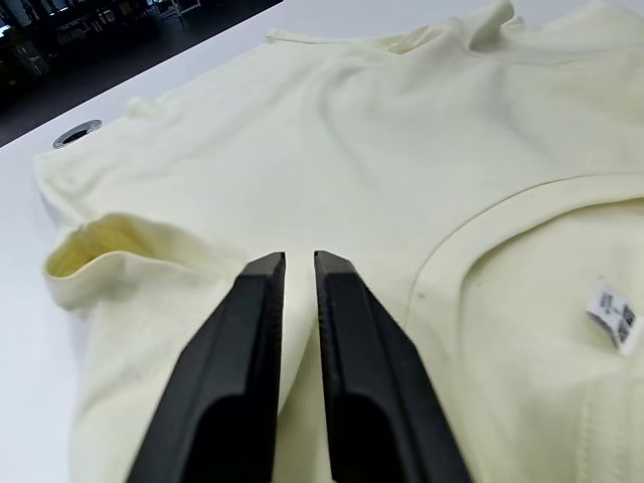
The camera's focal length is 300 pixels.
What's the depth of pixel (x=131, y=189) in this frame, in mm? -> approx. 239 millimetres
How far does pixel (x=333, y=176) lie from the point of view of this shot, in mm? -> approx. 202 millimetres
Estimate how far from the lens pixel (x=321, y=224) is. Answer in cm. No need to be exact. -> approx. 18 centimetres
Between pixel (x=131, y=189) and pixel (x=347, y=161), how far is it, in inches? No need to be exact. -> approx. 7 inches
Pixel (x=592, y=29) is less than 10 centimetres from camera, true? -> nope
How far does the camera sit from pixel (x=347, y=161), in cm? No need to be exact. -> approx. 21 centimetres
